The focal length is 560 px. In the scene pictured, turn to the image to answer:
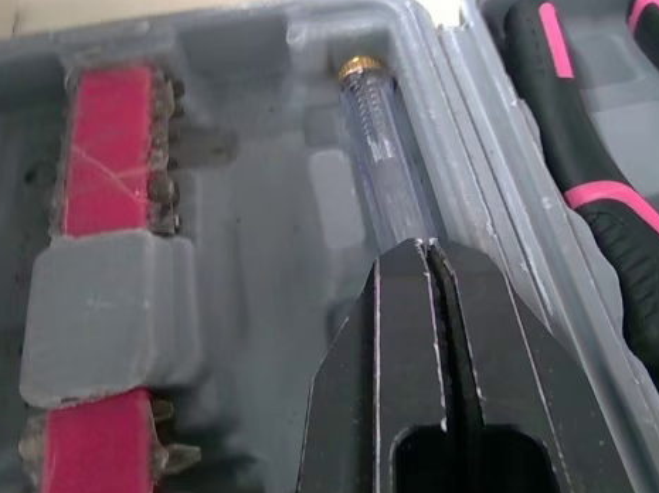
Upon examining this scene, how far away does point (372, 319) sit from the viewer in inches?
2.86

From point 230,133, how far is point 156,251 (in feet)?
0.125

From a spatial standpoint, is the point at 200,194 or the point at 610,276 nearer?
the point at 610,276

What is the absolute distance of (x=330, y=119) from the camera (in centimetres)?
12.7

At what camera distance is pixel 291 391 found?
101 millimetres

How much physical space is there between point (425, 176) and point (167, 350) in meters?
0.058

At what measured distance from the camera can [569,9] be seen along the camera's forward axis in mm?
135

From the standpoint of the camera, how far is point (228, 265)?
0.365ft

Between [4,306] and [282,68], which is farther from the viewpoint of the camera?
[282,68]

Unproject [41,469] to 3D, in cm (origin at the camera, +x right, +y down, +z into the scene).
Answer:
(-4.4, 3.4, 8.9)

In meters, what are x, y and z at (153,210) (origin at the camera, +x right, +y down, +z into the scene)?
(-0.033, -0.007, 0.109)

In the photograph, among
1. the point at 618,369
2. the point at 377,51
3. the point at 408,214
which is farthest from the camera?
the point at 377,51

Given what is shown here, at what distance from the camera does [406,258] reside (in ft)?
0.299

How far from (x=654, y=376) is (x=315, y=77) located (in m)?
0.094

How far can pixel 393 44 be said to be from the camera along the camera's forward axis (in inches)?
4.90

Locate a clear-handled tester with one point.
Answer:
[381,162]

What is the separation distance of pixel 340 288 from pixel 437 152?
0.111ft

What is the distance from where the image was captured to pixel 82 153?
0.379 feet
